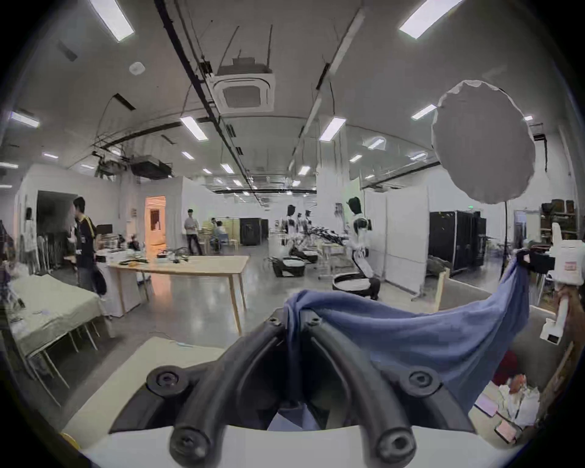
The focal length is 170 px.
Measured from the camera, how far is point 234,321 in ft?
6.306

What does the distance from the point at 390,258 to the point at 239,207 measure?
22.928 feet

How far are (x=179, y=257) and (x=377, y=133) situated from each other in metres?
8.130

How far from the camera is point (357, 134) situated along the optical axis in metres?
6.176

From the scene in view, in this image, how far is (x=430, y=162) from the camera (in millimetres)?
5348

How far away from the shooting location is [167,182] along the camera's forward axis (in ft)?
18.125

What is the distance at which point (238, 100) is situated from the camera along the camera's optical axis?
224.7cm

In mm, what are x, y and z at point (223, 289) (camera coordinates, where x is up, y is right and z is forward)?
(-1032, -1298, 2966)

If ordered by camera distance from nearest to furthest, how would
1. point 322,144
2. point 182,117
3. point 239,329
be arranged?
point 239,329 → point 182,117 → point 322,144

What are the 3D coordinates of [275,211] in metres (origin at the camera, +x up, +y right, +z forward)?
(1.077, -0.793, 8.081)

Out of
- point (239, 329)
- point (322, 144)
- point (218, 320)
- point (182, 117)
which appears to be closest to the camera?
point (239, 329)

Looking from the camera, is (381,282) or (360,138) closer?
(381,282)

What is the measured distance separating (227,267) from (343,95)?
5.570 m

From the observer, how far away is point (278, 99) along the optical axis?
4.366 metres

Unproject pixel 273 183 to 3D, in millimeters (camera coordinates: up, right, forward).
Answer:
(2648, -1024, 8776)

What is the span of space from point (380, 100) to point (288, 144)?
15.116 feet

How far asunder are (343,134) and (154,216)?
26.645 feet

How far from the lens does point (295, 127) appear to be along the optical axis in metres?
6.059

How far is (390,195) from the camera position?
2.903 metres

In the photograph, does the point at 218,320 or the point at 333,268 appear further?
the point at 333,268

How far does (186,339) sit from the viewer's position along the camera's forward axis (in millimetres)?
1402

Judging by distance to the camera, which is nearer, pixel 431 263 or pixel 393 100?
pixel 431 263

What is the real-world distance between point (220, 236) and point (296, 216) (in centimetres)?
332.0
